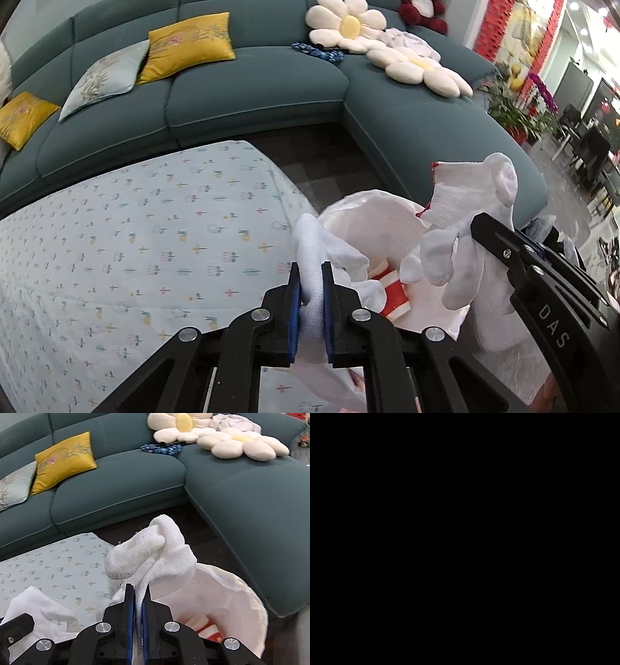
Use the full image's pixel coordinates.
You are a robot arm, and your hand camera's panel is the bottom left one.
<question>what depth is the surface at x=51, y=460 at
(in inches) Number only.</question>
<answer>37.4</answer>
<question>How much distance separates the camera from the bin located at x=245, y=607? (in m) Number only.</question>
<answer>0.298</answer>
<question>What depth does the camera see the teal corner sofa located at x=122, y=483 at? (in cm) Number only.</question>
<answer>85.8</answer>
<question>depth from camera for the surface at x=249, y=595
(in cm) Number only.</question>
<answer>28.8</answer>
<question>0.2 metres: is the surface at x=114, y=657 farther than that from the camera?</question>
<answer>no</answer>
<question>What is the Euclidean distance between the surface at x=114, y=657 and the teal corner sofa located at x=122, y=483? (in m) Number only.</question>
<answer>0.860</answer>
